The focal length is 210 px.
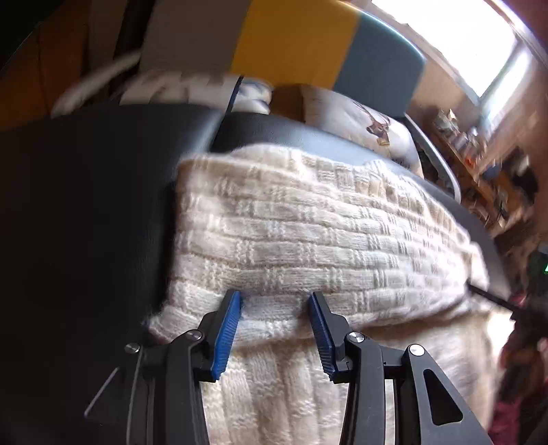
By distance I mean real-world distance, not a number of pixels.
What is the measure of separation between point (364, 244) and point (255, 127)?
0.206 metres

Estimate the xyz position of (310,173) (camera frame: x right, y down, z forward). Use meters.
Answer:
(0.033, -0.058, 0.184)

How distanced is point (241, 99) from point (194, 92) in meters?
0.131

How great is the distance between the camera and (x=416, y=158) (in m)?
0.620

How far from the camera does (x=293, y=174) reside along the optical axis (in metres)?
0.170

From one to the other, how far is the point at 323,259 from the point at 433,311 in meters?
0.136

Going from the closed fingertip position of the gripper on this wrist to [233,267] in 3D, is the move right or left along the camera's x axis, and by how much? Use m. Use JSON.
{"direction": "left", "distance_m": 0.023}

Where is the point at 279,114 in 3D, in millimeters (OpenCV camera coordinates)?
(21, -430, 649)

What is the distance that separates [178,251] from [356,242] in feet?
0.416

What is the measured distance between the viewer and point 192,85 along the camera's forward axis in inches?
17.39

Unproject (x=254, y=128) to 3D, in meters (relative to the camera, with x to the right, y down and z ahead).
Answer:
(-0.025, -0.145, 0.253)

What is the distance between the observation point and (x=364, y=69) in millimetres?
553

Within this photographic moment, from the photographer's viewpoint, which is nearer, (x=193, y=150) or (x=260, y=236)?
(x=260, y=236)

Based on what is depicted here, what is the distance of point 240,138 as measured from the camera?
236 mm

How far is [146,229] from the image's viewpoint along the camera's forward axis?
0.145m

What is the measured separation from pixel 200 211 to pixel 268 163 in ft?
0.238

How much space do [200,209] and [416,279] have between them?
190 millimetres

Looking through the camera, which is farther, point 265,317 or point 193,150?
point 193,150

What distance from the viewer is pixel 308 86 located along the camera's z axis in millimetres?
604

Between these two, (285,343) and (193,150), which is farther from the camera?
(193,150)

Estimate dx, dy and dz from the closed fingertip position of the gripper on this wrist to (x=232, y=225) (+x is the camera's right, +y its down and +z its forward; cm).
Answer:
(-2.7, -4.2, 0.5)

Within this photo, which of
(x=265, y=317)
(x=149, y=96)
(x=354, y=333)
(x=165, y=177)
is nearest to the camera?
(x=354, y=333)

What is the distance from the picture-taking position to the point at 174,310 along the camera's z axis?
104mm

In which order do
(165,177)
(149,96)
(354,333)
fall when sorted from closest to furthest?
(354,333) → (165,177) → (149,96)

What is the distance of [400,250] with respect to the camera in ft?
0.552

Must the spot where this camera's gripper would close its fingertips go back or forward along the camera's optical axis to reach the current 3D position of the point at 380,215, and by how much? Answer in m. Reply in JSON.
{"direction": "forward", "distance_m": 0.054}

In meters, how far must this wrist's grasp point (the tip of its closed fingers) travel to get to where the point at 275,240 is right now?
0.033
